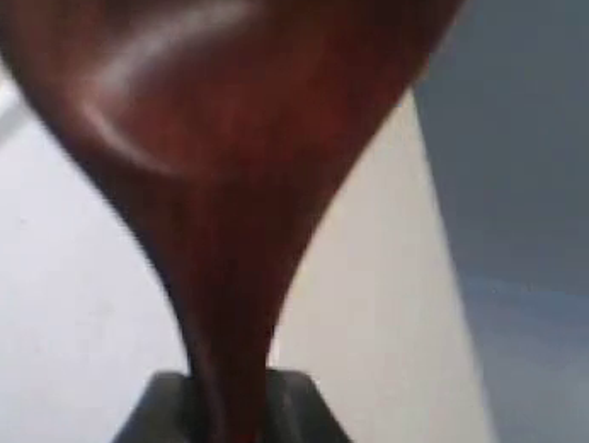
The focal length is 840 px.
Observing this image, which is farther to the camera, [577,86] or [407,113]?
[577,86]

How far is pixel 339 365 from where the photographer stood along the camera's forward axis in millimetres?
489

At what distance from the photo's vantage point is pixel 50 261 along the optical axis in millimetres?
283

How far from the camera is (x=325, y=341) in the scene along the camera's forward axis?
472 millimetres

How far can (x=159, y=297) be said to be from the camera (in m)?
0.338

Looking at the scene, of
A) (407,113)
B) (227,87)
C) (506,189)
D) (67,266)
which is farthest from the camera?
(506,189)

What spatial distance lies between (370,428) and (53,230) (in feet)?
1.010

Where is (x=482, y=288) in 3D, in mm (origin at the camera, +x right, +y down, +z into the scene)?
(218, 78, 998)

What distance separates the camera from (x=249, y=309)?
0.322 ft

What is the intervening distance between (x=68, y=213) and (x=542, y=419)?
2.766 ft

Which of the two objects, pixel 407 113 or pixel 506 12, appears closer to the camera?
pixel 407 113

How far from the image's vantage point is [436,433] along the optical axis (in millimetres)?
633

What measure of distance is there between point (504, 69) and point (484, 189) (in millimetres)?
167

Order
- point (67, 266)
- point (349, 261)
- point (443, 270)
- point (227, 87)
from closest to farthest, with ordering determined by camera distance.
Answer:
point (227, 87) → point (67, 266) → point (349, 261) → point (443, 270)

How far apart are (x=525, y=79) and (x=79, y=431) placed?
0.561m

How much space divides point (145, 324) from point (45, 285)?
59mm

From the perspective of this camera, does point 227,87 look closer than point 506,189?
Yes

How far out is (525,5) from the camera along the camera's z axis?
2.270ft

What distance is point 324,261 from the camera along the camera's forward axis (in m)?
0.463

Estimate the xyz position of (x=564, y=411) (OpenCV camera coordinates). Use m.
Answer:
(0.307, 0.217, 0.994)

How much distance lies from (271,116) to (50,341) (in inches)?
8.48

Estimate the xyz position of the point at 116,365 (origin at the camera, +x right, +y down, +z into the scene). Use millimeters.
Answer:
(-68, 55, 318)

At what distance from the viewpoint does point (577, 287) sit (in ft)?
3.092
